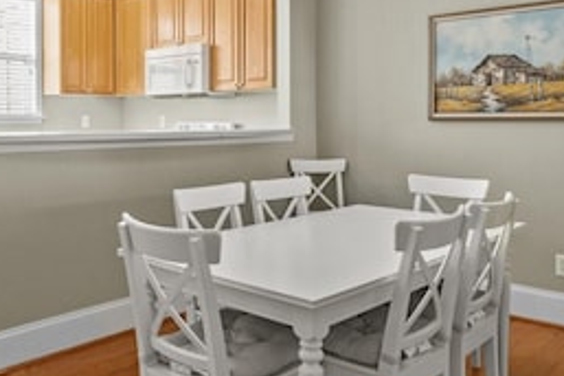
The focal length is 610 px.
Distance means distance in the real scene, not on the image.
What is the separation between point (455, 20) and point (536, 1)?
49cm

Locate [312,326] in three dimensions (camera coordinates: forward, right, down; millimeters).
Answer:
(1743, 80, 373)

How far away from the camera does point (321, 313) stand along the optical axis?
176 cm

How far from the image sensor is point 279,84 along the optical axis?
14.8 ft

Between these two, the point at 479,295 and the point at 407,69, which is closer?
the point at 479,295

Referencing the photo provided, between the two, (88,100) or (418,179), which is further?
(88,100)

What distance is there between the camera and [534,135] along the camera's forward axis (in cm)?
367

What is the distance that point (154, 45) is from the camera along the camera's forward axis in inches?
222

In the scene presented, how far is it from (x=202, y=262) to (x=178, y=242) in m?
0.08

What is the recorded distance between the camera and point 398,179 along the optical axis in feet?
14.1

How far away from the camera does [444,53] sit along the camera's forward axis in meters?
3.92

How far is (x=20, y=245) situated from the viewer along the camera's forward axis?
9.93ft

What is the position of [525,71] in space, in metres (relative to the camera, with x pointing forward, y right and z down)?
(3.62, 1.42, -0.69)

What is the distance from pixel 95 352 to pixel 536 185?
2.64 m

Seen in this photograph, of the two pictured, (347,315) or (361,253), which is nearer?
(347,315)

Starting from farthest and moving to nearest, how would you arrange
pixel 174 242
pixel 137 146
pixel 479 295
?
1. pixel 137 146
2. pixel 479 295
3. pixel 174 242

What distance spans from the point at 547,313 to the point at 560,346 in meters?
0.35

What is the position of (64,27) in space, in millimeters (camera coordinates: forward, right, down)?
(5543, -2041, -1510)

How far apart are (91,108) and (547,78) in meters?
4.36

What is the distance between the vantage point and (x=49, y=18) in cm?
557

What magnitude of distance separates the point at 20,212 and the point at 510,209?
228cm

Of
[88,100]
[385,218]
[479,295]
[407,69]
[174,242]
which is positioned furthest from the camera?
[88,100]

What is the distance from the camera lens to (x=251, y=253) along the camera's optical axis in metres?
2.22
